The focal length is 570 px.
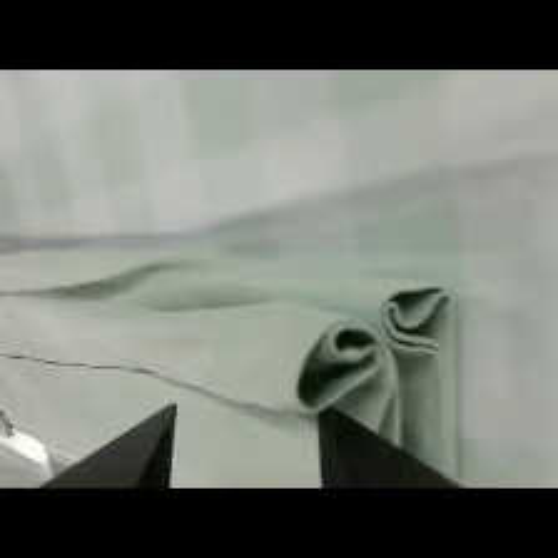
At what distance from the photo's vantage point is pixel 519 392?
0.190 m

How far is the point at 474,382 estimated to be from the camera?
200 mm

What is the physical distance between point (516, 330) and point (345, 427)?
6.6cm

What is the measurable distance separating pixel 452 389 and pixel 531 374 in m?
0.027

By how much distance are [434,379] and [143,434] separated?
107 millimetres

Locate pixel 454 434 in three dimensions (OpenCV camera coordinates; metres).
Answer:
(0.077, 0.045, 0.207)

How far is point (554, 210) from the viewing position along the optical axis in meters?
0.168

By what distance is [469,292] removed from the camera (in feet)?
0.630

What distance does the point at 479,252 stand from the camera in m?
0.186

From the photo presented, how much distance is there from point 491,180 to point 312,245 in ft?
0.248

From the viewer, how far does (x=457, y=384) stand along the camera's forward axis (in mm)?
204

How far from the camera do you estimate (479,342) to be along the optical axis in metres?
0.195

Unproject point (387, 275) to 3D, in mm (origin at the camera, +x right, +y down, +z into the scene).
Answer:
(54, -13, 213)

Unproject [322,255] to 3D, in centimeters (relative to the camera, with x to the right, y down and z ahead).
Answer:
(3.3, -2.2, 23.1)

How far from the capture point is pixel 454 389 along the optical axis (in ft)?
0.665

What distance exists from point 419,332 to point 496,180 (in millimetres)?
59

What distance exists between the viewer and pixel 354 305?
0.705 feet

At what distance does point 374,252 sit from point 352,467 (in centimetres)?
8.8
